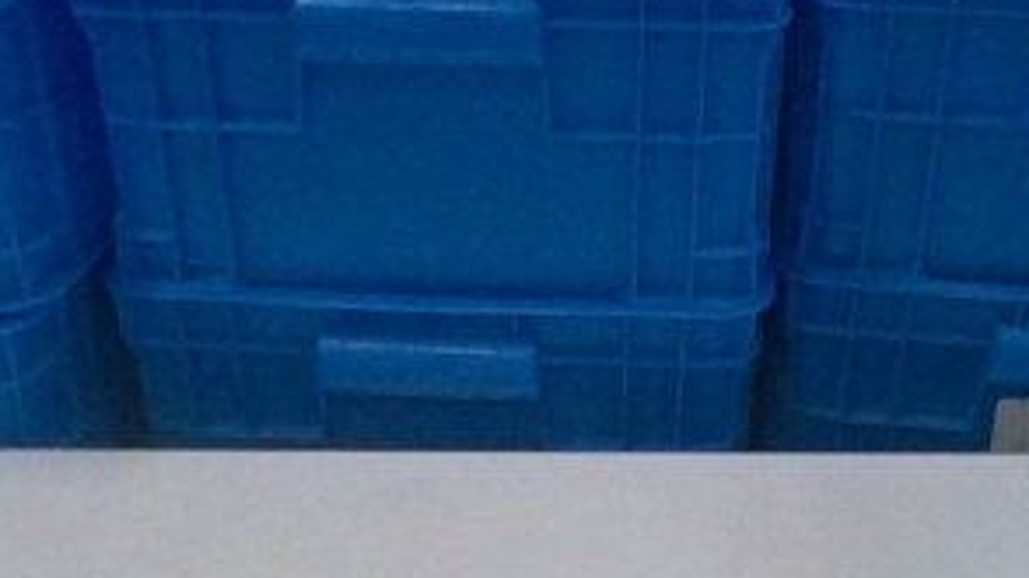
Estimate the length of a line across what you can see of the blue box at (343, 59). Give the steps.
True size ~ 29.3 cm
Edges: (95, 57), (781, 64)
Apparent size = sqrt((781 - 95)**2 + (64 - 57)**2) = 686 px
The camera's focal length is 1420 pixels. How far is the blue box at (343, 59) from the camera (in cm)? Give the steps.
Depth = focal length * true size / apparent size = 1420 * 29.3 / 686 = 60.7 cm
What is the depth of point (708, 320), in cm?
65.4
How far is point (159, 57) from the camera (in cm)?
60.4
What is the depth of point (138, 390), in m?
0.728
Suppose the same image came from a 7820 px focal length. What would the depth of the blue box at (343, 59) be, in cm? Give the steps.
Depth = focal length * true size / apparent size = 7820 * 29.3 / 686 = 334.0 cm
